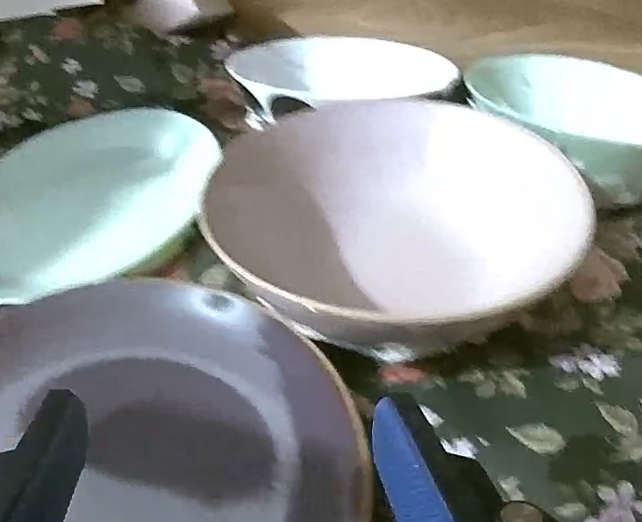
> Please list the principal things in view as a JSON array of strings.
["greyish-purple plate", "pale pinkish-grey bowl", "pale green dish at the left", "pale green bowl at the right", "white bowl with dark markings", "dark green floral cloth", "gripper fingers"]
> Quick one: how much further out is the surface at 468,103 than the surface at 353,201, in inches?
1.7
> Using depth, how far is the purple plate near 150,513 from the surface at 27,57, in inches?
12.2
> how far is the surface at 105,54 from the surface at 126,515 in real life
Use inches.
11.6
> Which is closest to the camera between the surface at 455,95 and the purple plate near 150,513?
purple plate near 150,513
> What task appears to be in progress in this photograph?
A gripper appears to be handling or arranging dishes on a cloth-covered surface.
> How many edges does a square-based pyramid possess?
Eight edges.
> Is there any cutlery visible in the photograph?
No, none is visible.
